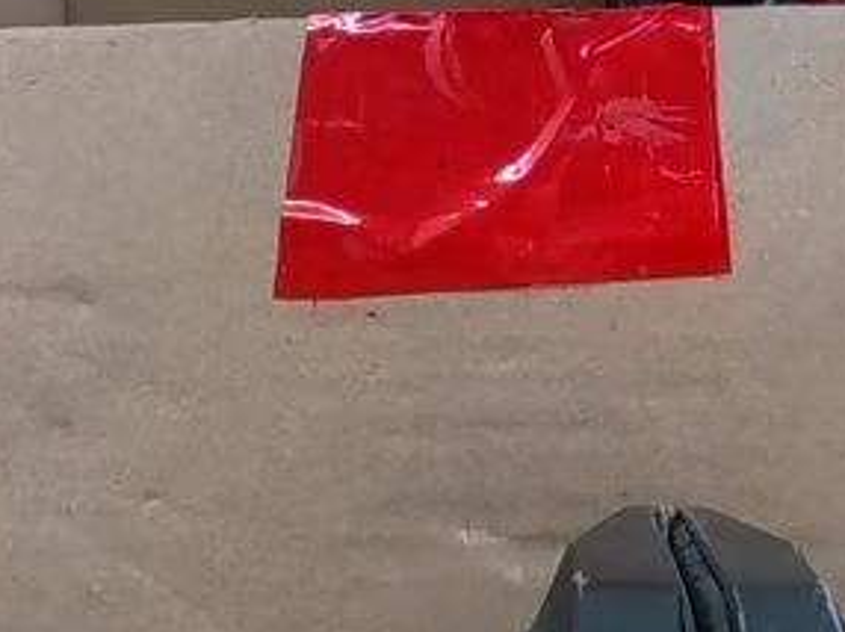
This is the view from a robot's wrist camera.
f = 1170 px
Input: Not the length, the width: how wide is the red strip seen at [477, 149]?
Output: 4.2 centimetres.
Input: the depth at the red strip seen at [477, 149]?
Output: 11.5 centimetres.
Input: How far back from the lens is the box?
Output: 10.0 centimetres.
